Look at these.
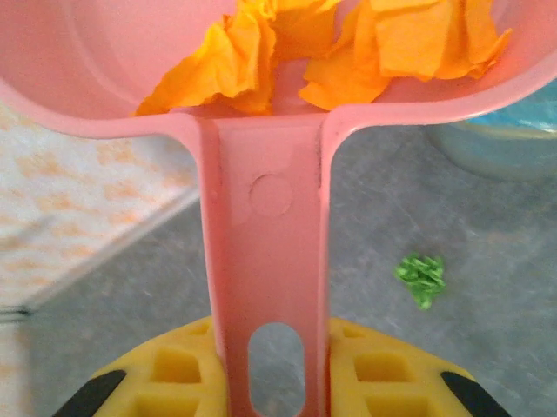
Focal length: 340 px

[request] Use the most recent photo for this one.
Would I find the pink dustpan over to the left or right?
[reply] Left
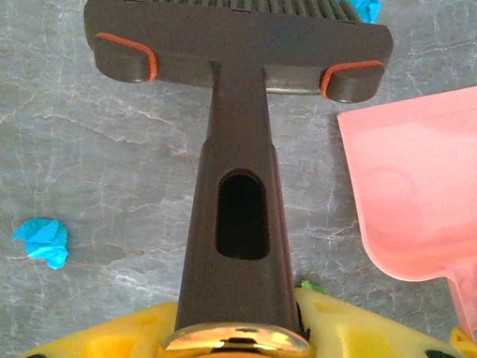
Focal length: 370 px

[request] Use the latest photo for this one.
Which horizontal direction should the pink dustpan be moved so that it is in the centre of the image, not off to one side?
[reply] Left
